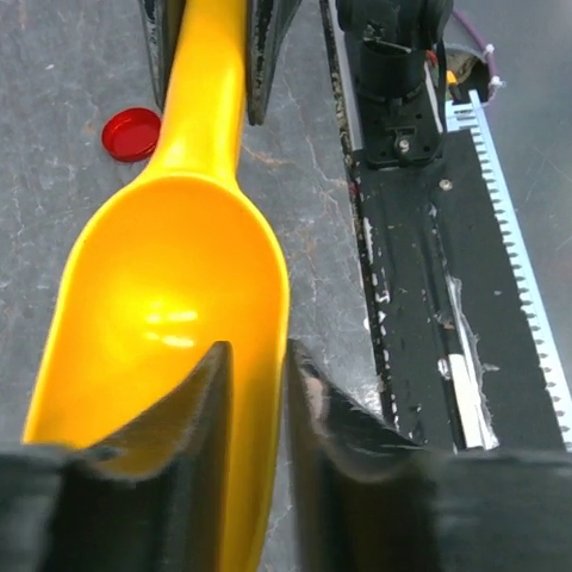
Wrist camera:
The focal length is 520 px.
**Question:** Does the TCP fall short of the small red lid after 200 millimeters along its heading?
**Answer:** yes

**Question:** Figure out the distance from the fingertips to the yellow scoop.
**Answer:** I estimate 30 millimeters.

**Question:** Tell me if the small red lid is further right than the fingers.
**Answer:** no

